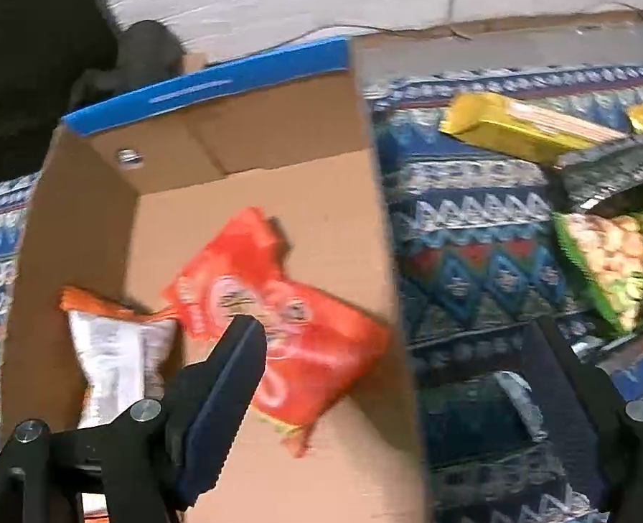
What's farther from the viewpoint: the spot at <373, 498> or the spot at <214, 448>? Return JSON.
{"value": "spot at <373, 498>"}
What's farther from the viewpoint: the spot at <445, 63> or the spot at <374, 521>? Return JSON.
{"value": "spot at <445, 63>"}
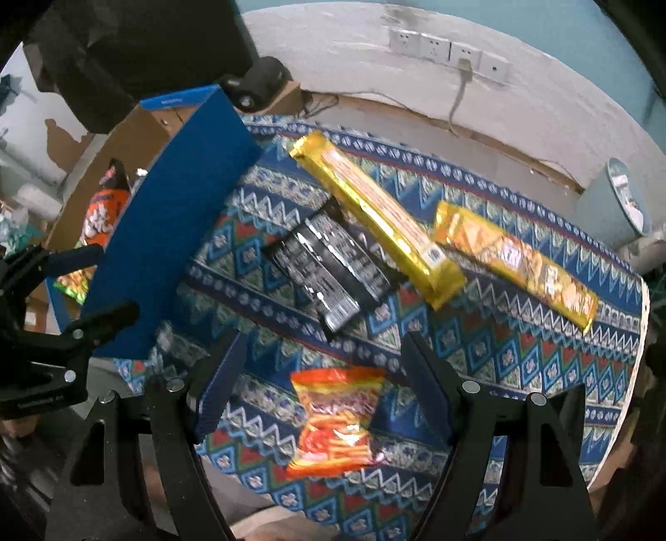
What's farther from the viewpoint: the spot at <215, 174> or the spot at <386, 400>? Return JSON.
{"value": "spot at <215, 174>"}
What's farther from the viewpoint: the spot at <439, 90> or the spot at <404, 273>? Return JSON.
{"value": "spot at <439, 90>"}
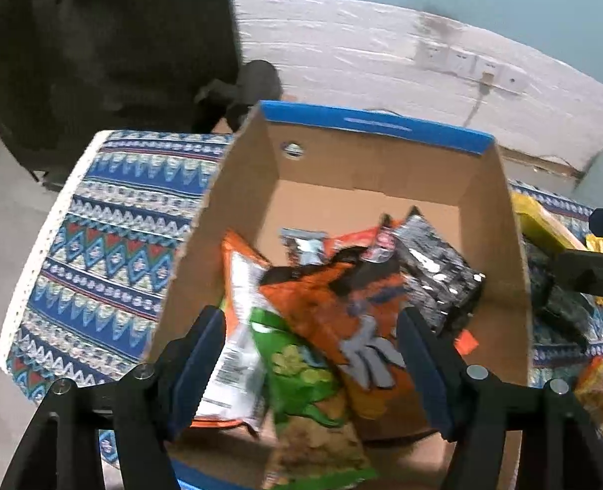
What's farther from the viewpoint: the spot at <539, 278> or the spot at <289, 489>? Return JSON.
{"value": "spot at <539, 278>"}
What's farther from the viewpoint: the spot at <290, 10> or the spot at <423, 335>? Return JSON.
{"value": "spot at <290, 10>"}
